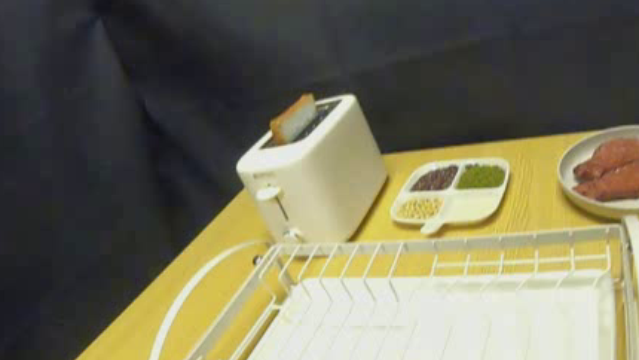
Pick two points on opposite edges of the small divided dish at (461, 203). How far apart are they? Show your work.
Real size: about 16.3 cm
Edge pixels: (397, 195), (506, 188)
Size in pixels = sqrt((506 - 397)^2 + (195 - 188)^2) = 109 px
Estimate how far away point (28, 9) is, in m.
0.807
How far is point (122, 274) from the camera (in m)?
1.037
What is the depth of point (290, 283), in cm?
61.2
